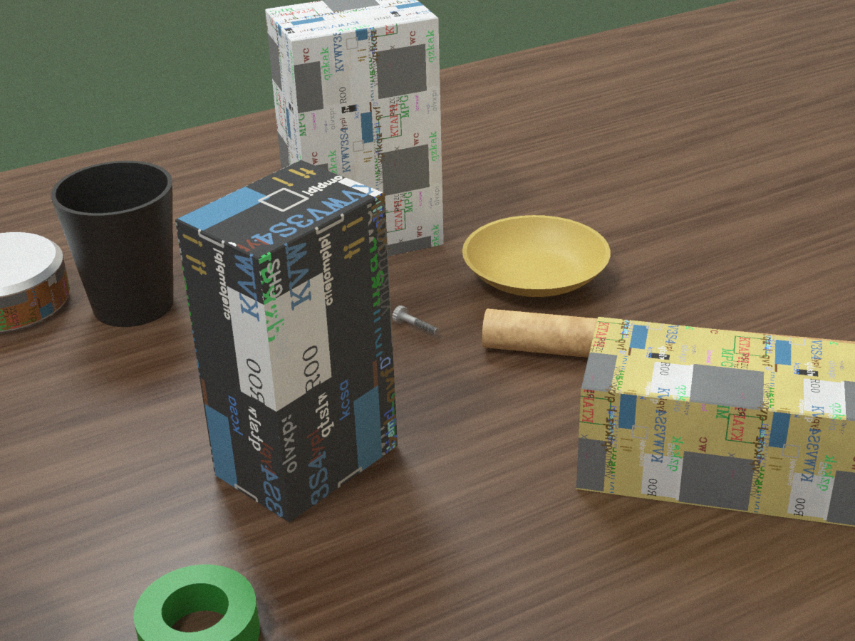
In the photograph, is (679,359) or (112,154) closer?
(679,359)

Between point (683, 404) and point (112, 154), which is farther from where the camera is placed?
point (112, 154)

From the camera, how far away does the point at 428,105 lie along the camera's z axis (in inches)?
33.98

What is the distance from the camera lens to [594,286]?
34.38 inches

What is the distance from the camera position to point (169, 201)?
81.9cm

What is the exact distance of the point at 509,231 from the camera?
91.2 cm

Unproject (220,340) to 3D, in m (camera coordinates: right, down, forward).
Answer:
(-0.106, 0.010, 0.645)

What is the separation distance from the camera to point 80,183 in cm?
84.2

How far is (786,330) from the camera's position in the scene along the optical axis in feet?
2.695

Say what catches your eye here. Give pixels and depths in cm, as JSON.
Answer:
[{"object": "cup", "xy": [120, 241], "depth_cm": 80.1}, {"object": "box", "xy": [292, 333], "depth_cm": 62.6}]

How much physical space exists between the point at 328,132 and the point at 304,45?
0.064 metres

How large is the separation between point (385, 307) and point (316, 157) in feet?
0.691

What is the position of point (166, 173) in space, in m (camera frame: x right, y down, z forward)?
(-0.172, -0.097, 0.834)

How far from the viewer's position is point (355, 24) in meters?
0.825

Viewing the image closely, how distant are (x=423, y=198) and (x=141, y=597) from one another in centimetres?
38.8

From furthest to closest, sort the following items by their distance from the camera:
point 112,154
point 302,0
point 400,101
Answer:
point 302,0
point 112,154
point 400,101

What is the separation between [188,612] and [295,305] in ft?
0.527

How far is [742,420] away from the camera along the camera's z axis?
0.645 metres
